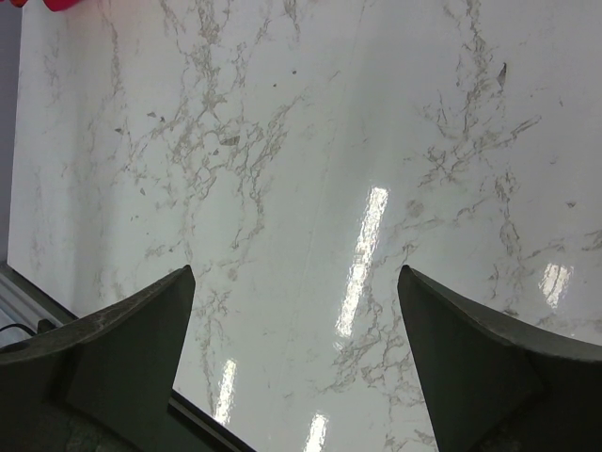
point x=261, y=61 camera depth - 0.343 m
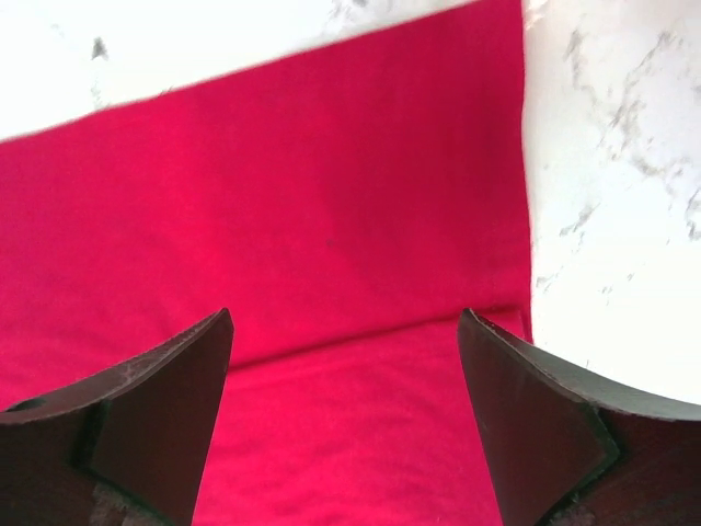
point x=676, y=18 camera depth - 0.160 m
